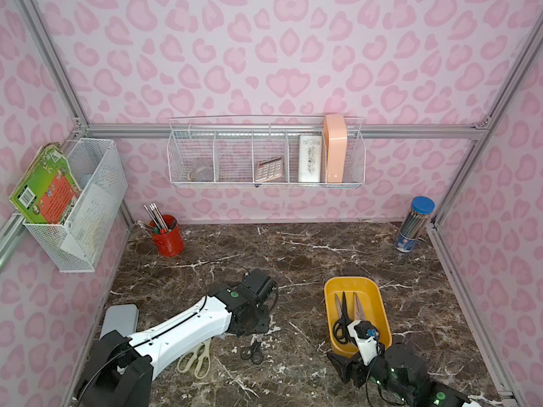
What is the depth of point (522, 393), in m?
0.877
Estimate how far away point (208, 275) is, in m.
1.082
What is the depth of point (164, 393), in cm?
84.2
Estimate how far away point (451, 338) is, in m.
0.931
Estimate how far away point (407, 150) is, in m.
1.053
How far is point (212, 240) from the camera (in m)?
1.180
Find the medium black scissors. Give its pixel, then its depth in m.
(252, 352), 0.905 m
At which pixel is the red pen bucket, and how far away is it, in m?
(171, 243), 1.152 m
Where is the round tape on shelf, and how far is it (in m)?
(200, 173), 0.952 m
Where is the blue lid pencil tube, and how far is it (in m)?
(414, 223), 1.038 m
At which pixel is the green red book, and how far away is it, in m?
(48, 190), 0.734 m
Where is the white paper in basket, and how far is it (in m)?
(97, 206), 0.877 m
